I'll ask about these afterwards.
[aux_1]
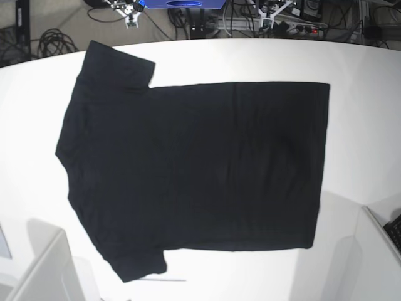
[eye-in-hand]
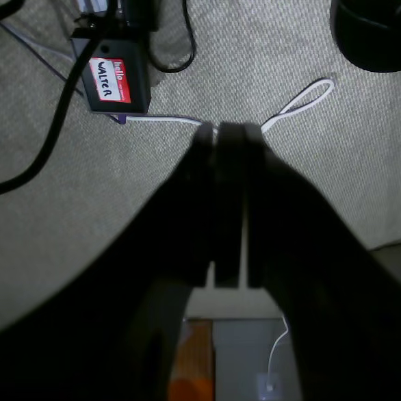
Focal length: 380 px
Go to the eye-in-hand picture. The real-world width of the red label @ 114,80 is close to 0.050 metres.
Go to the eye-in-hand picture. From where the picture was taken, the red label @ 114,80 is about 0.555 metres away.
